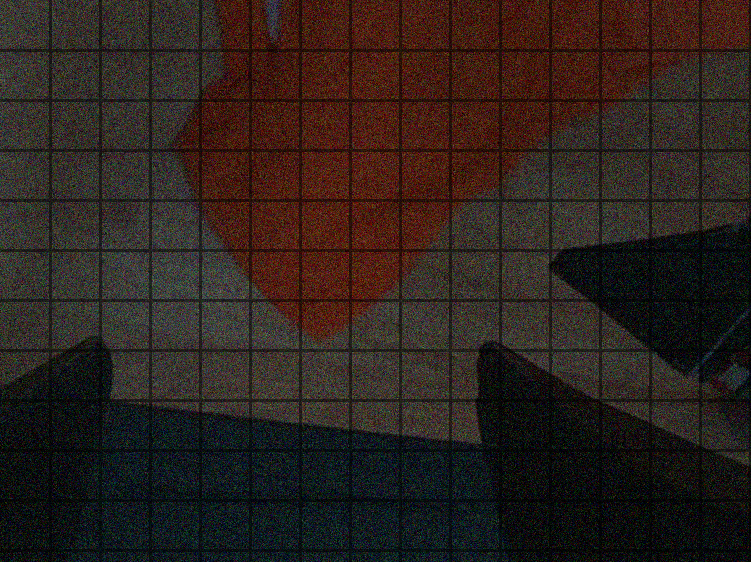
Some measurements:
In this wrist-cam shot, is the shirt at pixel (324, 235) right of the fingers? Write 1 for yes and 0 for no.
1
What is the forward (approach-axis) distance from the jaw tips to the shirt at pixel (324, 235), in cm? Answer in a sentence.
In the pointing direction, the distance still to close between the jaws and the shirt at pixel (324, 235) is 21.1 cm.
